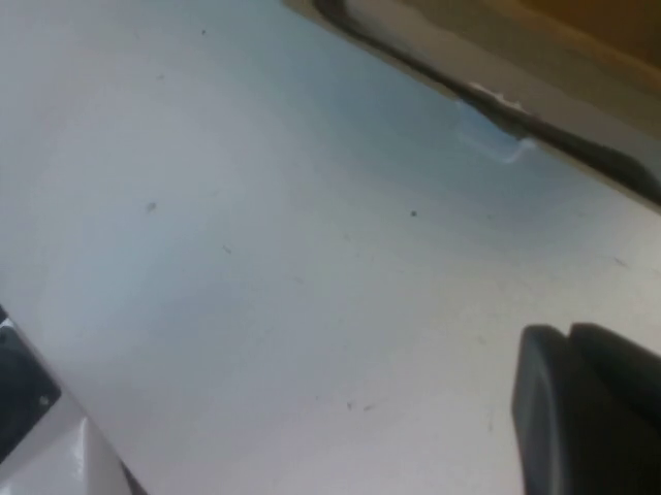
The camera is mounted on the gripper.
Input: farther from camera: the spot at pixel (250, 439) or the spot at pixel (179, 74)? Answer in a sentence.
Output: The spot at pixel (179, 74) lies farther out.
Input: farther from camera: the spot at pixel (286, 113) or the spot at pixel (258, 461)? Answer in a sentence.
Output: The spot at pixel (286, 113) lies farther out.
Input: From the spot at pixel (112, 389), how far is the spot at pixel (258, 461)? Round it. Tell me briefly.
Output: Around 0.12 meters, point to point.
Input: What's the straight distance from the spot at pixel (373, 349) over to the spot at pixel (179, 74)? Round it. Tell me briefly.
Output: About 0.28 meters.
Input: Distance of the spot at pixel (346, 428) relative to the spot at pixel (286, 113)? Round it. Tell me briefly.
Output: Roughly 0.23 meters.
